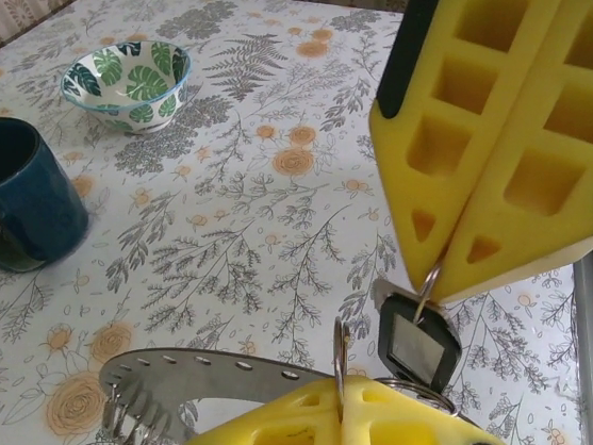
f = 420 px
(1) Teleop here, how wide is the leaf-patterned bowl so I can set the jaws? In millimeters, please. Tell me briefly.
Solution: It's about 117 mm across.
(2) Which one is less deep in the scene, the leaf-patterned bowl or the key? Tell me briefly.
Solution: Looks like the key.
